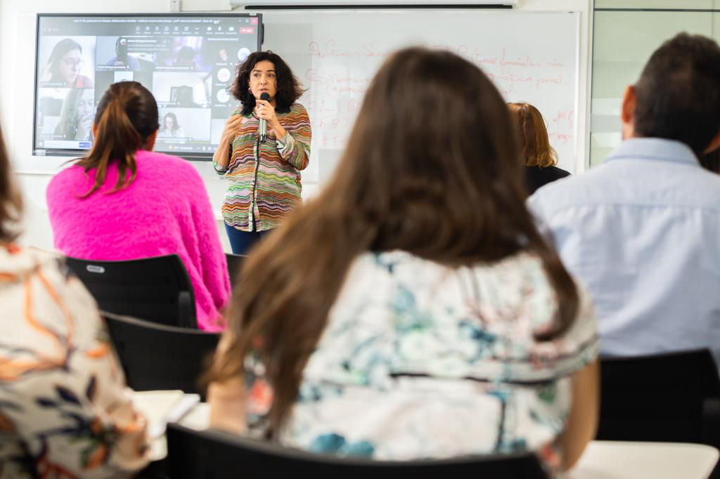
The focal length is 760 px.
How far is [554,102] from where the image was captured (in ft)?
15.6

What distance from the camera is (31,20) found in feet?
16.6

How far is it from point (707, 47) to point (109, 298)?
1.57 meters

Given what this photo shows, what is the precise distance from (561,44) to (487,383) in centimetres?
432

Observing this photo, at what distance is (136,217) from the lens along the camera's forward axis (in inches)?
85.2

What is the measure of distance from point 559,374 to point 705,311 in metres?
0.65

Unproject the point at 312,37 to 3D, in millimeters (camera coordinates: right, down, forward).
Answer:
(-302, -1288, 4852)

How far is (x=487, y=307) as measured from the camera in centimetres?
79

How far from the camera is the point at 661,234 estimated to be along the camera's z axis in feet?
4.49

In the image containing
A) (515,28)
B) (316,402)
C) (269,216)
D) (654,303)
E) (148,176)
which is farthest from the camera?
(515,28)

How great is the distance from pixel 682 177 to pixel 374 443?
0.92m

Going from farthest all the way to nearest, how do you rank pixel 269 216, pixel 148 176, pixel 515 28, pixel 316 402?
pixel 515 28, pixel 269 216, pixel 148 176, pixel 316 402

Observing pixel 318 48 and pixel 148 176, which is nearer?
pixel 148 176

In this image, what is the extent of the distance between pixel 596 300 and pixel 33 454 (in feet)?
3.15

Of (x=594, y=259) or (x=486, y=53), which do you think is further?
(x=486, y=53)

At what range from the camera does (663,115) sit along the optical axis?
1.49 meters

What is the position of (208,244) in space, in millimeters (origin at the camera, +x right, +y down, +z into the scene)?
(-464, 16, 2334)

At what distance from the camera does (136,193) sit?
2158 millimetres

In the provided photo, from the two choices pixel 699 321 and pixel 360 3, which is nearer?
pixel 699 321

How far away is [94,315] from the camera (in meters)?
0.86

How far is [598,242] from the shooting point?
53.9 inches

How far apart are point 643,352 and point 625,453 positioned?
1.17ft

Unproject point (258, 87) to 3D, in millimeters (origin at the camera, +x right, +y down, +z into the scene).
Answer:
(-490, -734, 3670)
